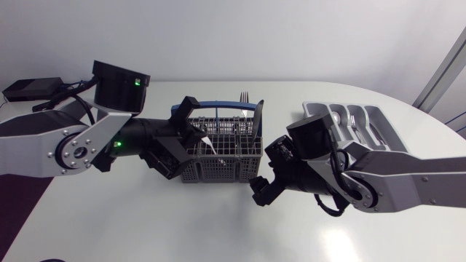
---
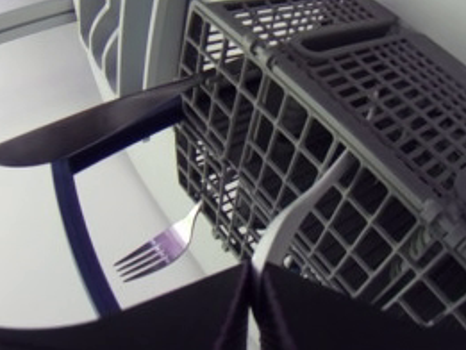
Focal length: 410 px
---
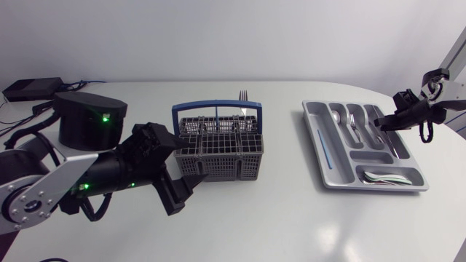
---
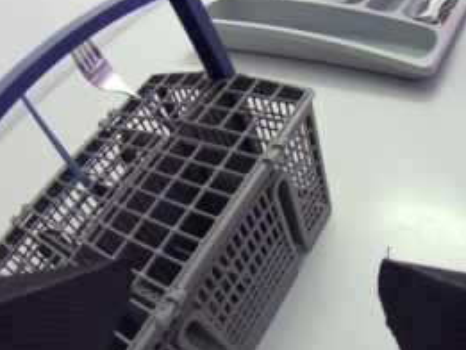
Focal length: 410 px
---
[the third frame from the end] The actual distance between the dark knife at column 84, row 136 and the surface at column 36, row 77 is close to 40.5 inches.
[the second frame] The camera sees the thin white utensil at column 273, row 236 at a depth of 4.5 inches.
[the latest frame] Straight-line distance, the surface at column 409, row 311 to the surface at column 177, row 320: 5.0 inches.
